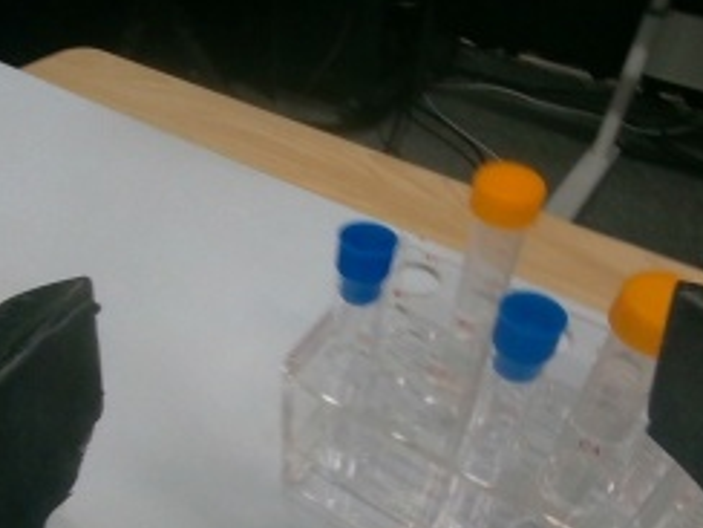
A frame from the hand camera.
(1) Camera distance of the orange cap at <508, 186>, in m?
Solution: 0.184 meters
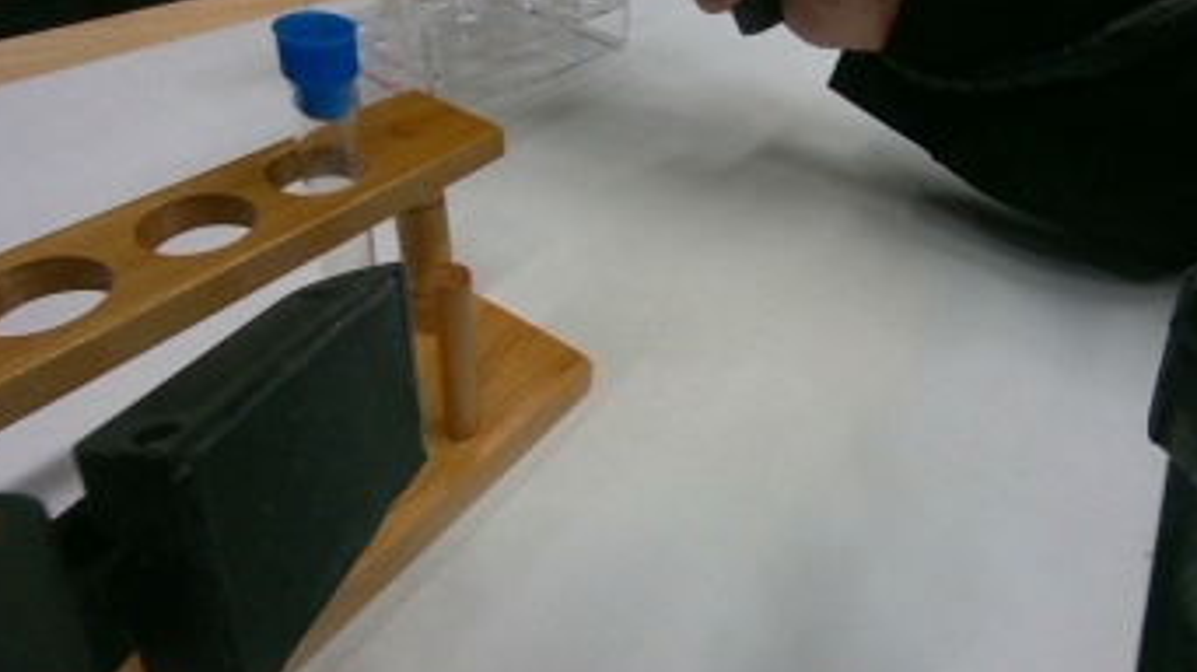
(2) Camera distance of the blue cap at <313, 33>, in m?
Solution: 0.161 meters
